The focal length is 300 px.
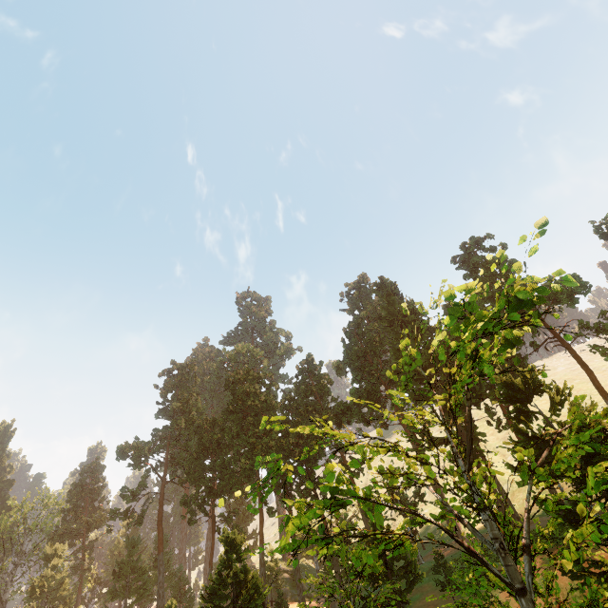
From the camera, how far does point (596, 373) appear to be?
62.2 meters

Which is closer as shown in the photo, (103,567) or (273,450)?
(273,450)

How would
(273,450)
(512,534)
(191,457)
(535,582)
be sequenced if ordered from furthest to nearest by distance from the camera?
(191,457), (273,450), (535,582), (512,534)

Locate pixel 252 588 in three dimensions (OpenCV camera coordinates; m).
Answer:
(-3.04, 16.72, 17.86)

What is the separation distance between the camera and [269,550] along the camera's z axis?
42531 millimetres

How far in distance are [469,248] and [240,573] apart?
4088cm

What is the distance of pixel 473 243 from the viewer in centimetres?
4184

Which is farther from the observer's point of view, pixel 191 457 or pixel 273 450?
pixel 191 457

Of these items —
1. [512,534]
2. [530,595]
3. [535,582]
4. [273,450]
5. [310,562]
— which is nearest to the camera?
[530,595]

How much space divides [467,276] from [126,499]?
177ft

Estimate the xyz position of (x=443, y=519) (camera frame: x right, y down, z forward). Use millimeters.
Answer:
(4338, 6708, 9477)

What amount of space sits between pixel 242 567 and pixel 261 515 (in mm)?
20547

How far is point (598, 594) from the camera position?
9.76 m

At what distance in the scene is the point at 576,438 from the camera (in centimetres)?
884

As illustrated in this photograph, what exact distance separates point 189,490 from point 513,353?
258 ft

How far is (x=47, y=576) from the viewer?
40.2 metres

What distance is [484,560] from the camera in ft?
25.7

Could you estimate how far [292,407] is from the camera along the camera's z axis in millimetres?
47281

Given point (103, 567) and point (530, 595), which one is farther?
point (103, 567)

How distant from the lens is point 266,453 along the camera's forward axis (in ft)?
124

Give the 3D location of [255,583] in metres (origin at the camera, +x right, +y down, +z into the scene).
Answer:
(-2.91, 16.64, 18.08)

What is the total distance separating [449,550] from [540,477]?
3221 centimetres

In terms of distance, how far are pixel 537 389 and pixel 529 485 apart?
38.2ft
